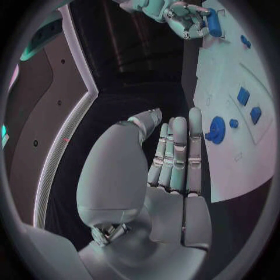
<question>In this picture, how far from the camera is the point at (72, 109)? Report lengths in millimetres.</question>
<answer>Around 981mm.</answer>
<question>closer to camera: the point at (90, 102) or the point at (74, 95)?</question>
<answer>The point at (74, 95).</answer>
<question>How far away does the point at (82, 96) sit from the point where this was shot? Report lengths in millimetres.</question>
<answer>Around 1104mm.</answer>
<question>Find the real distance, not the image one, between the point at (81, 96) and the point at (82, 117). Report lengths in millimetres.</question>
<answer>Around 305mm.</answer>
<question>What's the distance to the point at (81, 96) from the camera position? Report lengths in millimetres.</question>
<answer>Around 1087mm.</answer>
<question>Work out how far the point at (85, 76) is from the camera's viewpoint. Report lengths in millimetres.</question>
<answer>Around 1043mm.</answer>
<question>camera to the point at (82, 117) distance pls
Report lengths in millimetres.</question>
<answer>Around 1094mm.</answer>
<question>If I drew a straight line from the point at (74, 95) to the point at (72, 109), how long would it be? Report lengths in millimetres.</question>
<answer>Around 193mm.</answer>
